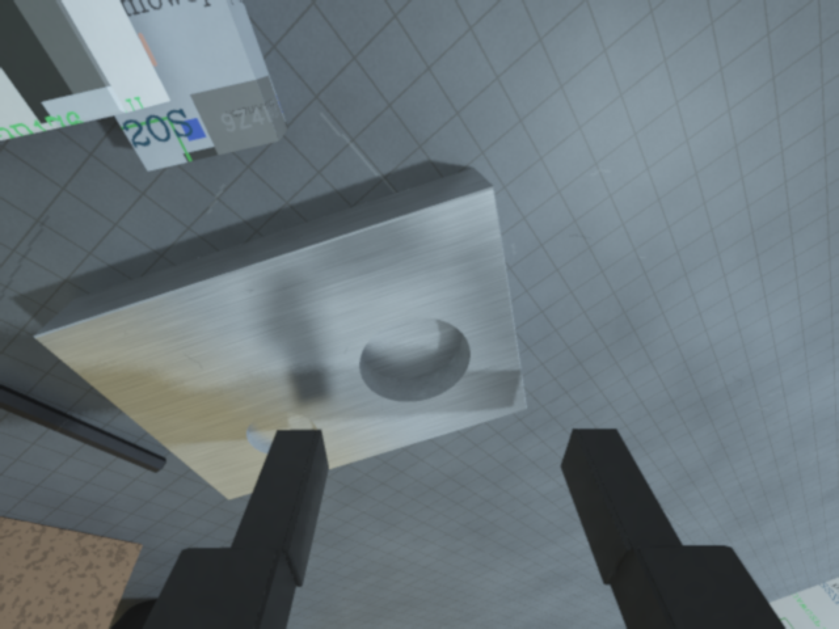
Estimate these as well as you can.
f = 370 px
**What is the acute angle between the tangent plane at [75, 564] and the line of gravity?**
0°

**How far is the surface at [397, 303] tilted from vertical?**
90°

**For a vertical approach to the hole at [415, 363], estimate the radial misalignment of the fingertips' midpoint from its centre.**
2 cm

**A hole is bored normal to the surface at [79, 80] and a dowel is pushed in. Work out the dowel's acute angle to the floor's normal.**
11°

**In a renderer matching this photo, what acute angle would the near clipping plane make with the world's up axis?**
54°

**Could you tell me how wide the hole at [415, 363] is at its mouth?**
4 cm

